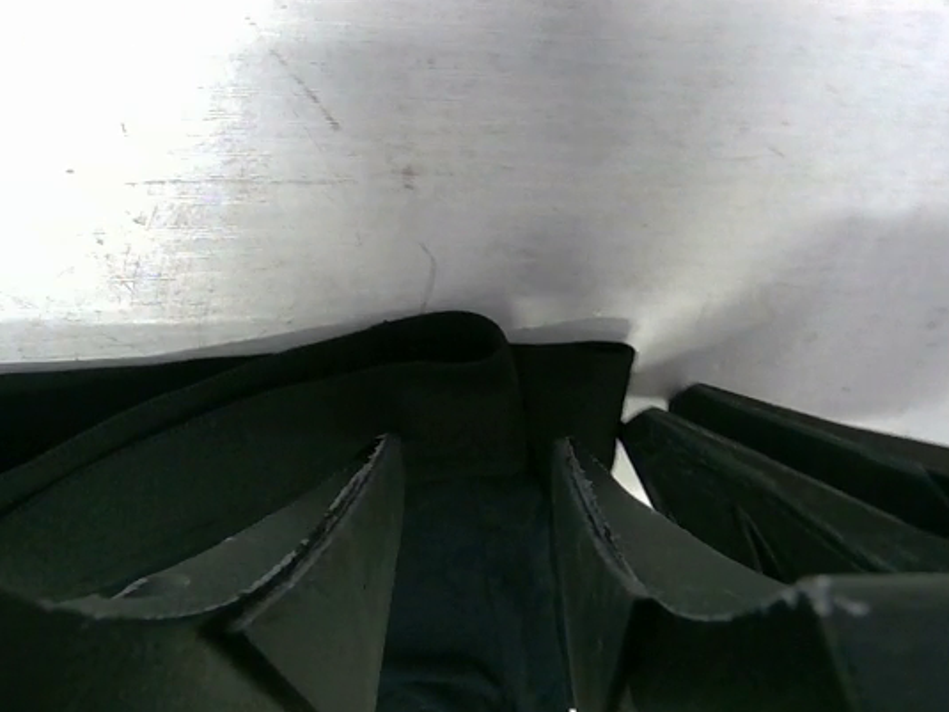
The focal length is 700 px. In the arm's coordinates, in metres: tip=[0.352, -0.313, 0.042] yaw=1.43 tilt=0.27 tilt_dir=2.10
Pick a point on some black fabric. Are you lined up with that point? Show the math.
Black fabric: pixel (87, 478)
Going straight down, the gripper lands at: (470, 405)
Offset right in the image ≈ -0.077 m
Offset up in the image ≈ 0.005 m (measured parallel to the ground, though from here the point appears below the landing spot)
Image right, in the arm's axes = (cos(yaw), sin(yaw)) = (cos(1.43), sin(1.43)) = (0.140, 0.990)
Image up, in the arm's axes = (-sin(yaw), cos(yaw)) = (-0.990, 0.140)
Move = offset right * image right + offset up * image up = -0.077 * (0.140, 0.990) + 0.005 * (-0.990, 0.140) = (-0.016, -0.076) m
Goal = tip + move = (0.352, -0.313) + (-0.016, -0.076) = (0.336, -0.389) m
Distance to move = sqrt((-0.016)^2 + (-0.076)^2) = 0.078 m
Lined up (within 0.02 m)? 0.078 >= 0.02, so no
